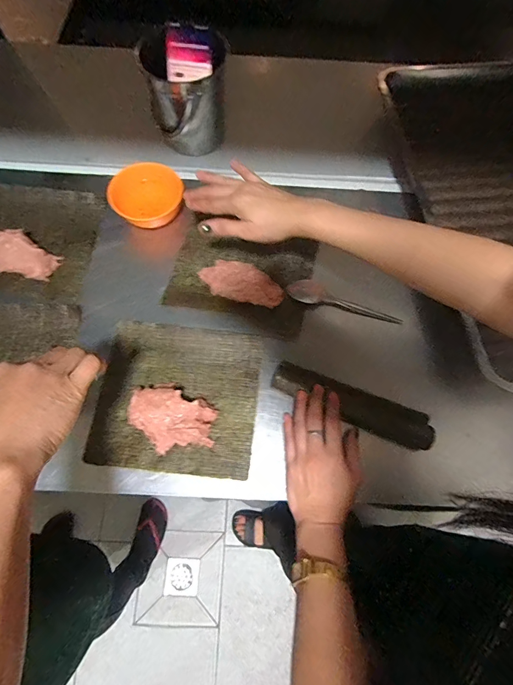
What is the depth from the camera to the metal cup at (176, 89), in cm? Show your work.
Edge pixels: (181, 23), (181, 154)
True span parallel to the image plane ≈ 21.3 cm
Apparent span = 154 − 23 = 131 px
Focal length ≈ 350 px
Distance = focal length × true span / apparent span = 350 × 21.3 / 131 = 56.9 cm
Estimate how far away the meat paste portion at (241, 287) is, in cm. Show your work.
Edge pixels: (198, 272), (284, 293)
True span parallel to the image plane ≈ 12.7 cm
Apparent span = √((284 − 198)² + (293 − 272)²) = 89 px
Distance = focal length × true span / apparent span = 350 × 12.7 / 89 = 49.9 cm
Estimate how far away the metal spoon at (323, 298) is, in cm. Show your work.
Edge pixels: (288, 285), (402, 323)
True span parallel to the image plane ≈ 17.5 cm
Apparent span = √((402 − 288)² + (323 − 285)²) = 120 px
Distance = focal length × true span / apparent span = 350 × 17.5 / 120 = 51.0 cm
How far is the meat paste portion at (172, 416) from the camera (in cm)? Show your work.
Edge pixels: (127, 416), (217, 416)
True span parallel to the image plane ≈ 11.1 cm
Apparent span = 217 − 127 = 90 px
Distance = focal length × true span / apparent span = 350 × 11.1 / 90 = 43.2 cm
